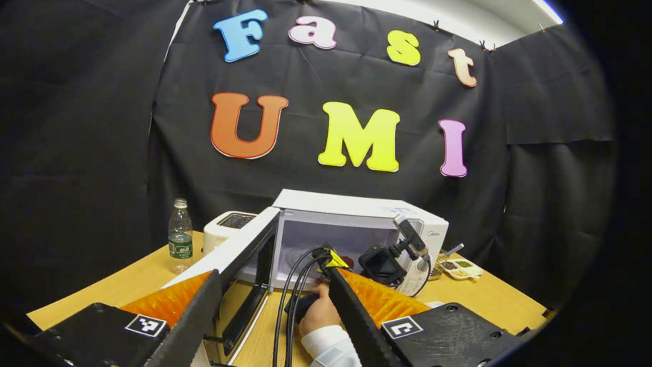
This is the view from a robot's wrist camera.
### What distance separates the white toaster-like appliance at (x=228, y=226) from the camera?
Depth: 0.485 m.

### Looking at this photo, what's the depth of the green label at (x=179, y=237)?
About 0.423 m.

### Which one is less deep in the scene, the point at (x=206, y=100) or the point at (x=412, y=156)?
That would be the point at (x=206, y=100).

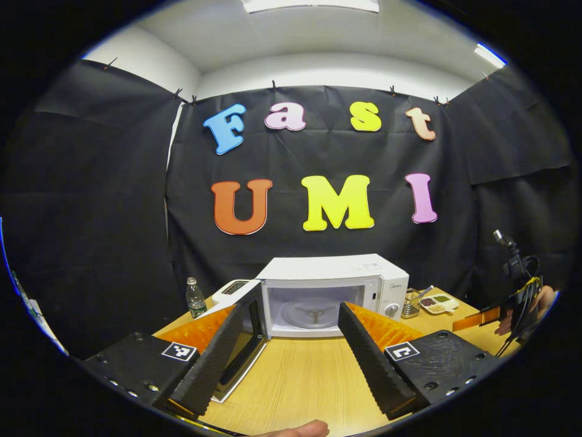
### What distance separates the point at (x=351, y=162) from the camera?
Depth: 0.882 m.

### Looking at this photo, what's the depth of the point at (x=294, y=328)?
About 0.466 m.

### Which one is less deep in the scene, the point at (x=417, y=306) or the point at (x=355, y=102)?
That would be the point at (x=417, y=306).

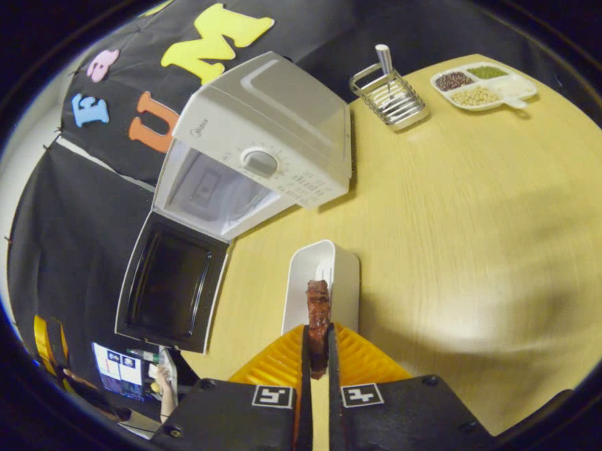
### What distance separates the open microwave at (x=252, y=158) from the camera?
Depth: 0.233 m.

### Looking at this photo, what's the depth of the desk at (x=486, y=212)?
About 0.147 m.

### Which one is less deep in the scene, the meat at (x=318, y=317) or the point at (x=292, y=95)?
That would be the meat at (x=318, y=317).

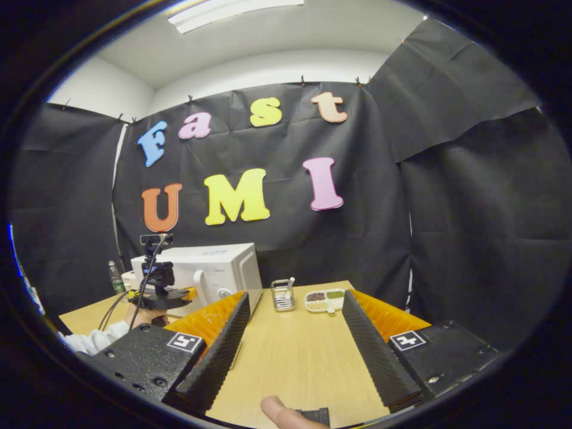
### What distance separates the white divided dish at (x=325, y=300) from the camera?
Depth: 0.580 m.

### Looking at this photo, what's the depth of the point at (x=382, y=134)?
About 0.886 m.

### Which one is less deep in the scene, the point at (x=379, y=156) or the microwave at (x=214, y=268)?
That would be the microwave at (x=214, y=268).

